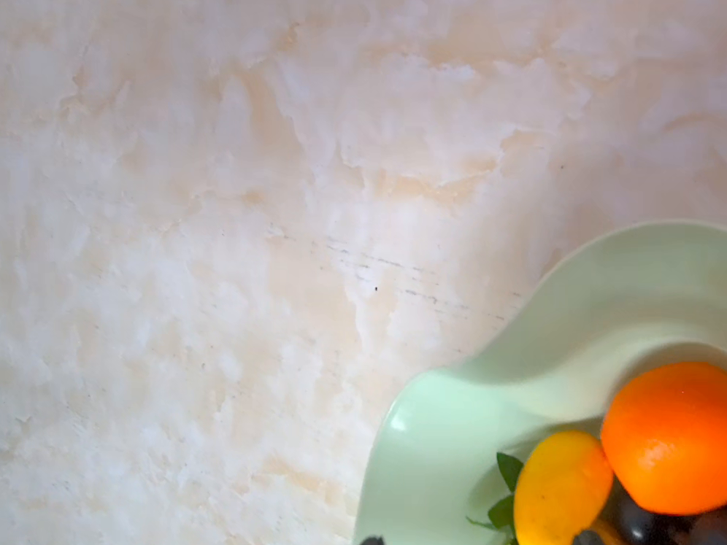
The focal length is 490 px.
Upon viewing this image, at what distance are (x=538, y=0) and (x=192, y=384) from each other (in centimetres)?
25.8

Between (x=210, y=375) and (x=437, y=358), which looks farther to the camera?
(x=210, y=375)

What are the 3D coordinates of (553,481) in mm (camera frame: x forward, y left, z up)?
(130, -54, -56)

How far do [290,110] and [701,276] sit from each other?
20.0 centimetres

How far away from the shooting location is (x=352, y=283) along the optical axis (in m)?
0.229

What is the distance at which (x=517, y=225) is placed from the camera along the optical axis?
0.579 ft

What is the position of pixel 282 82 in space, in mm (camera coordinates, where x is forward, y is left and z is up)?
(250, 35, 84)

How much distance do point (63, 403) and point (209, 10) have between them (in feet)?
0.907

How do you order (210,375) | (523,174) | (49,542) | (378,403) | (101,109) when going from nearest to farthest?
(523,174) < (378,403) < (210,375) < (101,109) < (49,542)

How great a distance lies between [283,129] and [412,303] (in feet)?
0.342

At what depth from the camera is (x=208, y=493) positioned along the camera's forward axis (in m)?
0.306

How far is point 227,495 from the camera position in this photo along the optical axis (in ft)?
0.967

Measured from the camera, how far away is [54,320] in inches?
15.87

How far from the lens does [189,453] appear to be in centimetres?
31.4

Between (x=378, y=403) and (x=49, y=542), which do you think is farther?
(x=49, y=542)

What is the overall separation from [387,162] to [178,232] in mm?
147

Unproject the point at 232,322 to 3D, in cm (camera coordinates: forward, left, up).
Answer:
(28.3, 6.5, -2.5)

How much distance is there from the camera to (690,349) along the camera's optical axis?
0.109 meters

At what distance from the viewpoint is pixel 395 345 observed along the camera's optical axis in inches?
8.48

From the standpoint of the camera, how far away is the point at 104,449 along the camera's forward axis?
37.4 cm

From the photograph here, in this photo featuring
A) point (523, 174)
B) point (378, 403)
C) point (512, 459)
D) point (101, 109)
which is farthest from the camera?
point (101, 109)

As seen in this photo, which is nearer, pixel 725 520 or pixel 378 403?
pixel 725 520

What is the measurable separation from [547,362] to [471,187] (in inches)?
3.46
